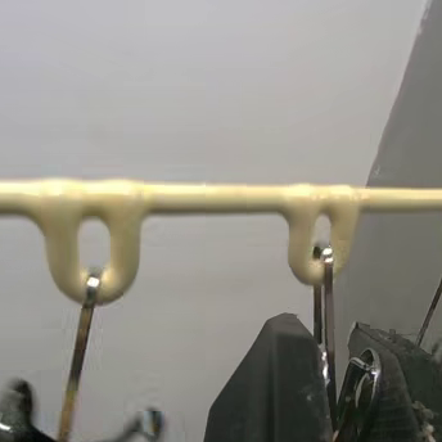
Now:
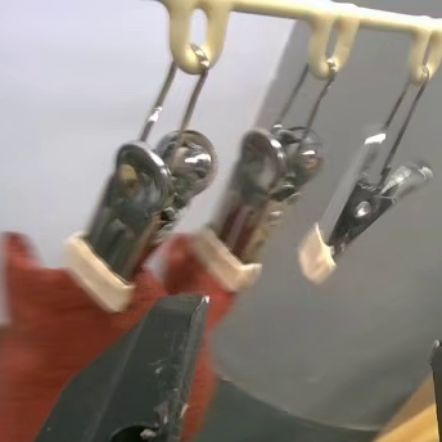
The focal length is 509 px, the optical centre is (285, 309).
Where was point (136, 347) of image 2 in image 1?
on the gripper
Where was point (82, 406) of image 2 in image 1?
on the gripper
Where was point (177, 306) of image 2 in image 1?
on the gripper
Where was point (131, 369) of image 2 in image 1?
on the gripper
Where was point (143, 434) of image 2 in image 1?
on the gripper
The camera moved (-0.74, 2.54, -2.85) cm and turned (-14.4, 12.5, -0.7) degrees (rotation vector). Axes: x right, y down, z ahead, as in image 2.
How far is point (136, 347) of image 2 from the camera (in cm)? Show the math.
Same point in image 1: it moves with the camera, so can't triangulate
Depth ≈ 7.3 cm
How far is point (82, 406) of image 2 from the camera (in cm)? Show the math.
Same point in image 1: it moves with the camera, so can't triangulate
Depth ≈ 6.4 cm
